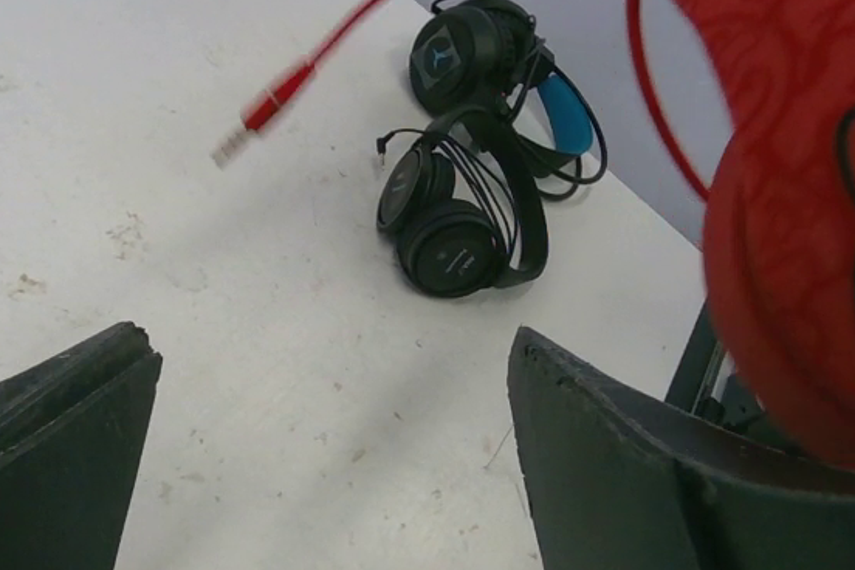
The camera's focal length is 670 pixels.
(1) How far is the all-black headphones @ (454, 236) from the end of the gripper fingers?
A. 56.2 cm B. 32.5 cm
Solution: B.
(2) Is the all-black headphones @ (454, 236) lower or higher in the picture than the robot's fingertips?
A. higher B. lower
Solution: A.
